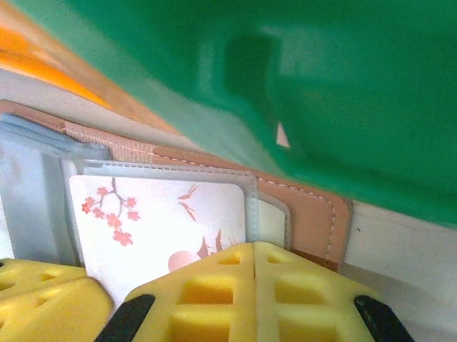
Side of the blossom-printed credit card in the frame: left.
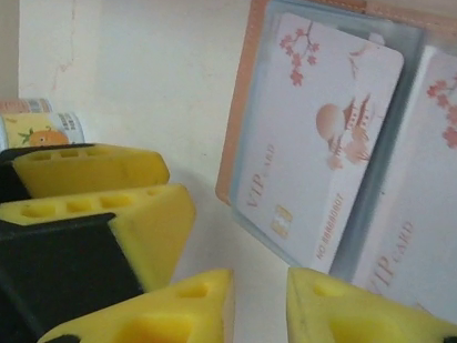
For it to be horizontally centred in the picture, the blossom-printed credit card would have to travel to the left.
